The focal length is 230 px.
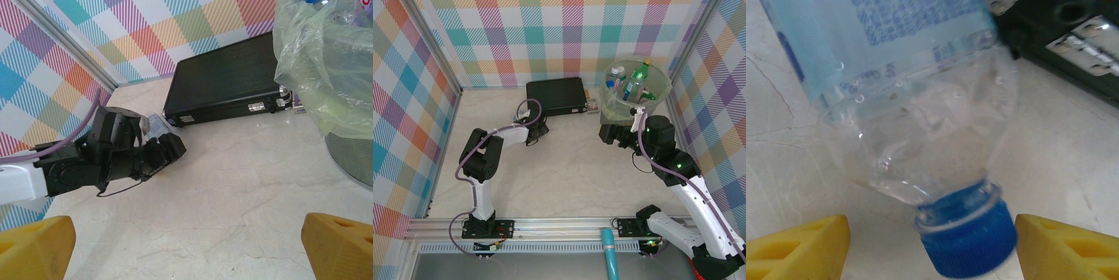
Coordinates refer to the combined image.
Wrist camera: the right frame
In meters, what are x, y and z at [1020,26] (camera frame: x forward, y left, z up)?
(0.091, -0.037, 0.046)

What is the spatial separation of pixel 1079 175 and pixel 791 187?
147 millimetres

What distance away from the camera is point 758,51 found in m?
0.091

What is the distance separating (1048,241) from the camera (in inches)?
2.69

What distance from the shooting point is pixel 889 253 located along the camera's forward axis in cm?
9.9

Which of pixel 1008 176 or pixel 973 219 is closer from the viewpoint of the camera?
pixel 973 219

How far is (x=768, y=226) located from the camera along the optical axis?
88 mm

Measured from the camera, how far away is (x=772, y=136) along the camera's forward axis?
0.296 ft

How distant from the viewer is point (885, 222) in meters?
0.100

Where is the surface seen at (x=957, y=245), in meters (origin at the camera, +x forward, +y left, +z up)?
(0.067, -0.008, -0.031)

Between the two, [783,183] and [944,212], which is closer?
[944,212]

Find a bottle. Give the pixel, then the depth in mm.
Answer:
(920, 111), 52 mm

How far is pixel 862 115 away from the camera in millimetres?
51

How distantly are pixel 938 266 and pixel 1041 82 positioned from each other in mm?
108

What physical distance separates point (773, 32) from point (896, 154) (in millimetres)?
82

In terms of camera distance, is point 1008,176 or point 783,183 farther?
point 1008,176

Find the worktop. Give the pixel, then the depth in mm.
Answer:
[1072, 169], 129 mm

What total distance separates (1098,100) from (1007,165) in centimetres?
7.3

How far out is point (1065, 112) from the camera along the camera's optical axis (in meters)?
0.130

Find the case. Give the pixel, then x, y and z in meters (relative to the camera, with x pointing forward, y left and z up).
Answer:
(1063,49), at (0.095, -0.057, 0.038)
